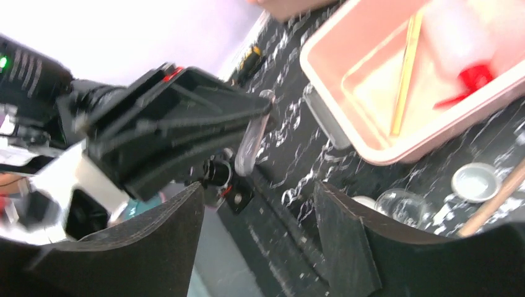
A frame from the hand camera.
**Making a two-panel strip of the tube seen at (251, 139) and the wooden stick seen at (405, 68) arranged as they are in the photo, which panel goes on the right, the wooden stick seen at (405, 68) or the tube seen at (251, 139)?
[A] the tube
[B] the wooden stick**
[B]

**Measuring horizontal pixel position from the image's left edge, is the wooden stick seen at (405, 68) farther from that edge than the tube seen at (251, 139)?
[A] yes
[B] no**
[A]

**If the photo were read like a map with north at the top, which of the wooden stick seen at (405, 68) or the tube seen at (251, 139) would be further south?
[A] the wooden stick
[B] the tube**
[B]

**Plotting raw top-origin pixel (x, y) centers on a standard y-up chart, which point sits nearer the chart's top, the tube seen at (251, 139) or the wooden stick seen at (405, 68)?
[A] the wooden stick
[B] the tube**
[B]

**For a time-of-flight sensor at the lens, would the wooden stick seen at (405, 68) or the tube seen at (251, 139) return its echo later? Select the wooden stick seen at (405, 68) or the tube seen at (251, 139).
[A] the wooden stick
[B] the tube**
[A]

